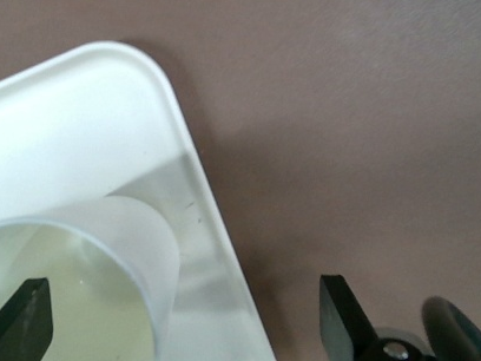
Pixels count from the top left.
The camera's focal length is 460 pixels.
To center the cup at 119,333 on the tool axis, the gripper moves 3.1 centimetres left and 3.9 centimetres down.
The TCP, moving up or down in the tool frame to center on the tray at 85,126, needs to go 4.9 centimetres up.
The remaining forward travel before the fingers are even with the tray is 5.8 centimetres.
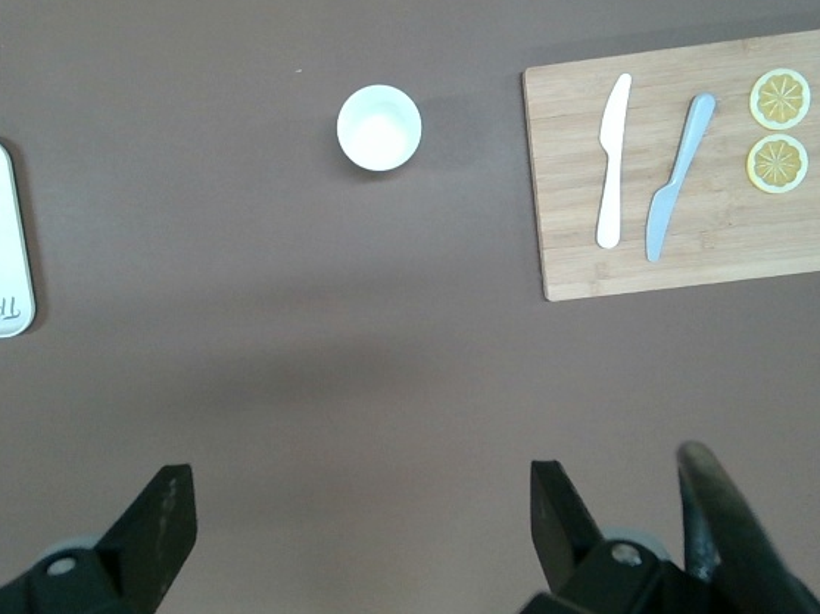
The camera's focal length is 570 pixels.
The TCP, moving up or down in the tool frame to center on the cup, needs to go 15.1 centimetres up.
The remaining forward travel before the fingers are even with the cup is 41.5 centimetres.
